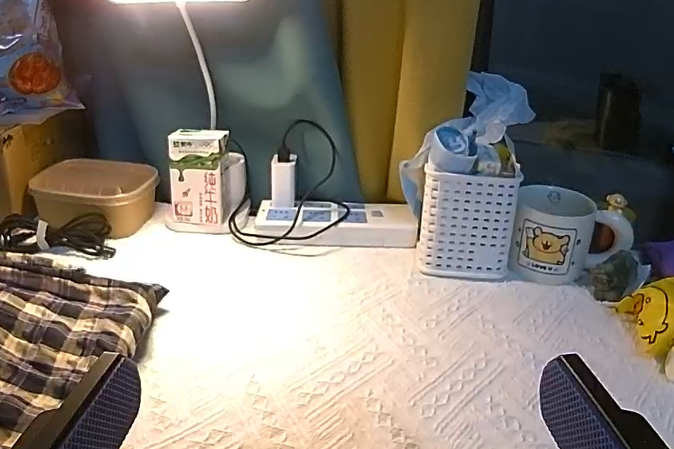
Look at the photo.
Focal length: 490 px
- What's the depth to the white perforated basket (cm)? Tell me briefly.
- The range from the camera to the white perforated basket is 47.2 cm.
- Judging by the image, how wide do you think the white perforated basket is (cm)? Tell me briefly.
- Edge to edge, the white perforated basket spans 9.3 cm.
